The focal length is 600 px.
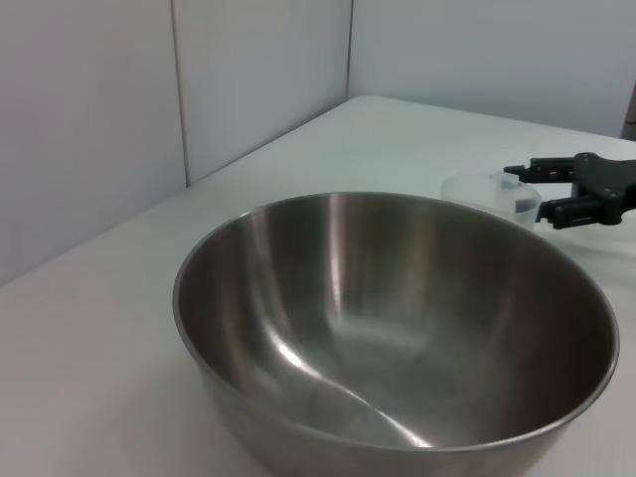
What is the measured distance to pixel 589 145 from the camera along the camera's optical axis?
73.8 centimetres

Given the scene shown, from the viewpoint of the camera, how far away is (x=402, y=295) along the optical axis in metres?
0.41

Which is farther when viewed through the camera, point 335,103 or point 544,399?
point 335,103

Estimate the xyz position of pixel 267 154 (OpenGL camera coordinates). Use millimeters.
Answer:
(-50, 100, -695)

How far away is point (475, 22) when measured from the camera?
81.1 cm

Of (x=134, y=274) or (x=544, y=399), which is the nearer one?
(x=544, y=399)

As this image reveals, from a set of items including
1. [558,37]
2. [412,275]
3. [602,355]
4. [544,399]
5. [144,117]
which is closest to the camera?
[602,355]

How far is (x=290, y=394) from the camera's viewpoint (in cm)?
36.2

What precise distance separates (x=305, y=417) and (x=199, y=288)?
0.10 meters

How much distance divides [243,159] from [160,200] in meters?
0.13

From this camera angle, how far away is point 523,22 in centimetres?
79.1

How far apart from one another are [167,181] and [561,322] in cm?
38.8

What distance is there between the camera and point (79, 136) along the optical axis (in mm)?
476

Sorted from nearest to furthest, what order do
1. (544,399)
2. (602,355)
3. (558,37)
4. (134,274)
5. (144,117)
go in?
1. (602,355)
2. (544,399)
3. (134,274)
4. (144,117)
5. (558,37)

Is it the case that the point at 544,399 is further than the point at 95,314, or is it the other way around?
the point at 95,314

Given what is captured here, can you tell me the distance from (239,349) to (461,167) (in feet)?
1.34

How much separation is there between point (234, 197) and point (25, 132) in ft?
0.69

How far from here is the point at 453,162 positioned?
68.8 cm

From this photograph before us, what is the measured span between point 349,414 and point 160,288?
0.607 feet

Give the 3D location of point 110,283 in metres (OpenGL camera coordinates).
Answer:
(-0.152, -0.032, -0.461)

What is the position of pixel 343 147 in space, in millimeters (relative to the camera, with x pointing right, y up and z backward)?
(38, 111, -720)

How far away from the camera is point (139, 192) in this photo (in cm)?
55.4

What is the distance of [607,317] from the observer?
0.955ft
